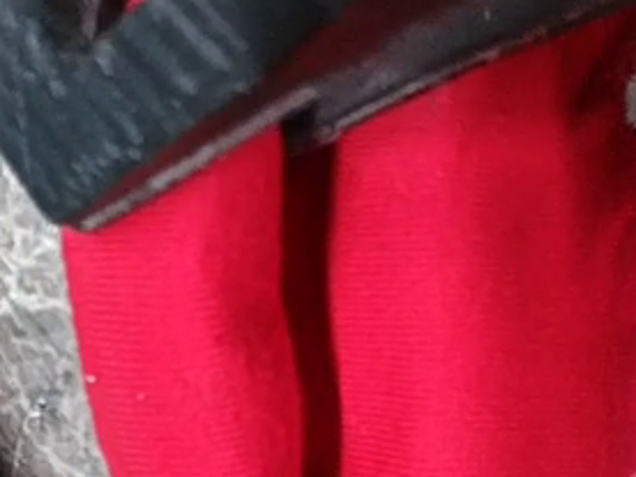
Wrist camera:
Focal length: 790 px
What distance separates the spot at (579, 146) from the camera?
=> 3.3 inches
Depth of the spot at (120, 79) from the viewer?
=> 2.1 inches
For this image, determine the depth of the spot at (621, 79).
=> 3.3 inches
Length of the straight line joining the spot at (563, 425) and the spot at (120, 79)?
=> 2.3 inches
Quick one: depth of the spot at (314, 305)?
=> 3.3 inches
